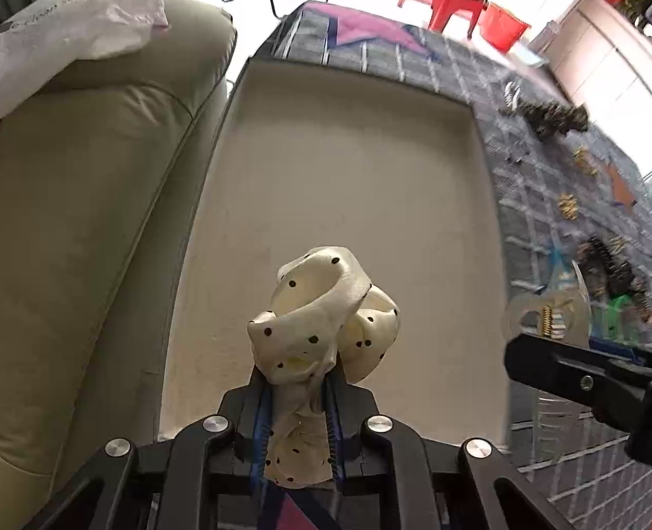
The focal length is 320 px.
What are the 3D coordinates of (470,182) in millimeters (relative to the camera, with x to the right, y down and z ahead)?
(129, -74, 260)

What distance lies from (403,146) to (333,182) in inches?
3.14

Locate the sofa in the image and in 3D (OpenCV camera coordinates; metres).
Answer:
[76, 214], at (-0.285, -0.062, 0.286)

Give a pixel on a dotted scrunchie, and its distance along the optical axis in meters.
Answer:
(321, 308), 0.091 meters

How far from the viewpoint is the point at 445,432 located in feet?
0.614

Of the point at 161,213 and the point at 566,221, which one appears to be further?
the point at 161,213

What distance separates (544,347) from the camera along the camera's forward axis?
99 millimetres

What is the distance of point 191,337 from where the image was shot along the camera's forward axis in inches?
6.65

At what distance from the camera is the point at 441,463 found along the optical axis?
0.217 feet

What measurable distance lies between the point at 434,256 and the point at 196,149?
40.5 cm

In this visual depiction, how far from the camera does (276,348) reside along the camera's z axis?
89mm

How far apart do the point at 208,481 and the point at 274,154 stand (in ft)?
0.726

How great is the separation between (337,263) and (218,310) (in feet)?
0.356

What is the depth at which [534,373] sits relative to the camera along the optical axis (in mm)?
98

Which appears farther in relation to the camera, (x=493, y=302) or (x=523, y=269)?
(x=523, y=269)

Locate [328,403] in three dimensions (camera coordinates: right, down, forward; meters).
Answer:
(0.001, 0.041, 0.090)

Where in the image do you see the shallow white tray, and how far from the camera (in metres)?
[347,172], 0.240 metres

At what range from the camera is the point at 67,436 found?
10.36 inches

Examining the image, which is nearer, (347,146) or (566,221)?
(347,146)

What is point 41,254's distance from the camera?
0.260m
